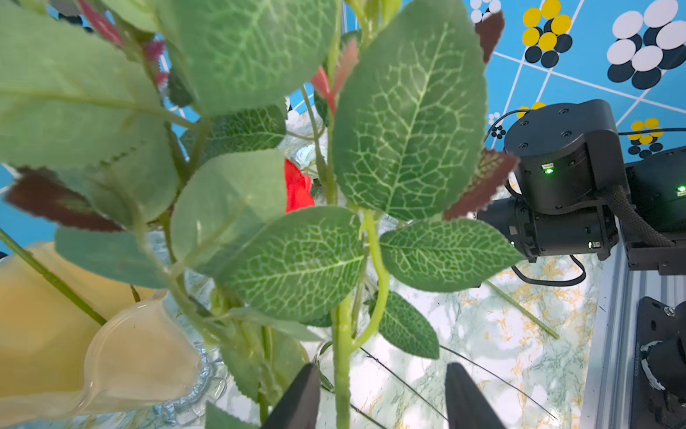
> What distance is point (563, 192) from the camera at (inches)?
7.7 inches.
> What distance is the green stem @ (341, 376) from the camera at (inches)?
4.0 inches.
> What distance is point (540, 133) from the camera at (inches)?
7.9 inches.
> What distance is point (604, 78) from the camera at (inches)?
17.7 inches.
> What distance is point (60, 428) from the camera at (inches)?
15.4 inches.
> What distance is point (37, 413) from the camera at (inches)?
8.3 inches.
